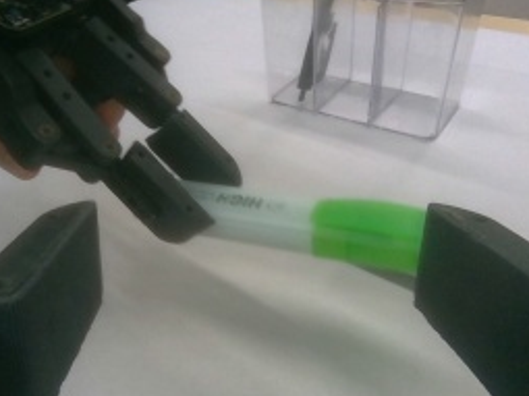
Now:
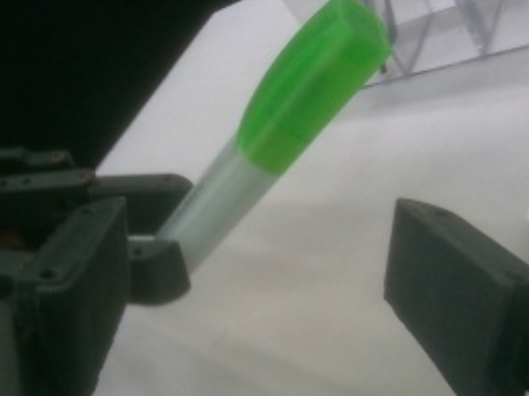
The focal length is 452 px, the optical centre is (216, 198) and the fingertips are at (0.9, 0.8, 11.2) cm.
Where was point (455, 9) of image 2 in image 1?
[367, 85]
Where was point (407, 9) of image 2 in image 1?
[336, 68]
